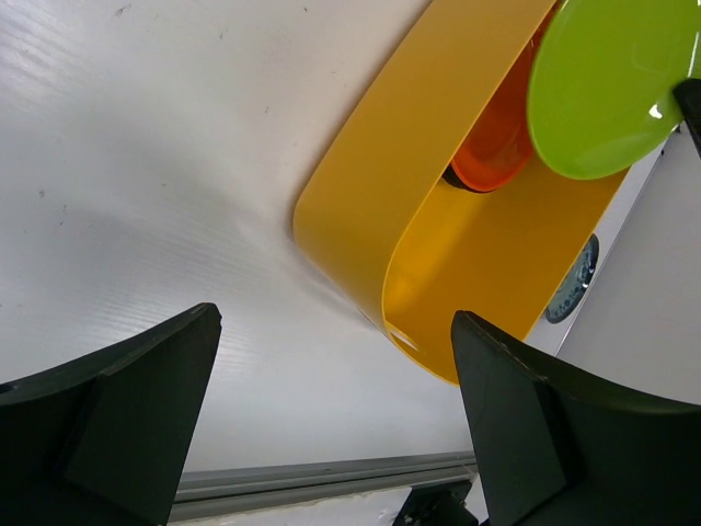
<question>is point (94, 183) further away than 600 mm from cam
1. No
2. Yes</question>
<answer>1. No</answer>
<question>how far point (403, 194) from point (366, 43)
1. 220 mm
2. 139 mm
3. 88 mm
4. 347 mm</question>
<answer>2. 139 mm</answer>
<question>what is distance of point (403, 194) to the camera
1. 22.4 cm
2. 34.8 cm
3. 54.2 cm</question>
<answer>1. 22.4 cm</answer>
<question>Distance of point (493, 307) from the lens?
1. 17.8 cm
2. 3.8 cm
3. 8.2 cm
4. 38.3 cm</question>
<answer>4. 38.3 cm</answer>
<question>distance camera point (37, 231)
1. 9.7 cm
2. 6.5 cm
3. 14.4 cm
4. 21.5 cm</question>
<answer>4. 21.5 cm</answer>
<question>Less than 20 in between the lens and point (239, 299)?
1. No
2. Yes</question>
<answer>2. Yes</answer>
